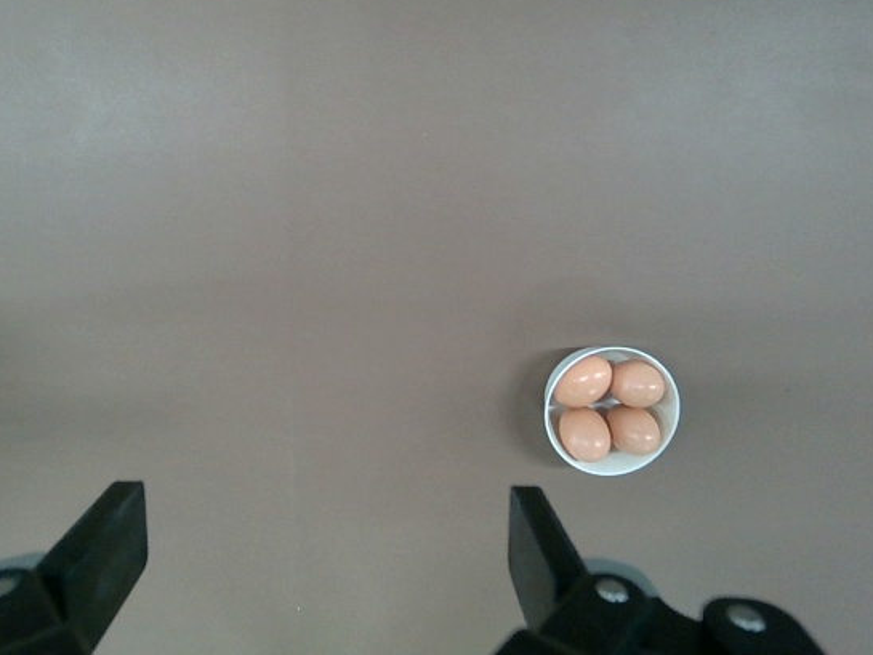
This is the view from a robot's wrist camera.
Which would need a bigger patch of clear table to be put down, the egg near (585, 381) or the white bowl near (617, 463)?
the white bowl

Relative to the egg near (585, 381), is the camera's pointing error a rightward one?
no

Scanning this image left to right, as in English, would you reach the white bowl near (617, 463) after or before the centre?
after

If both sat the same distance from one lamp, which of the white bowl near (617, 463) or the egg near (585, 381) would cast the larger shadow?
the white bowl

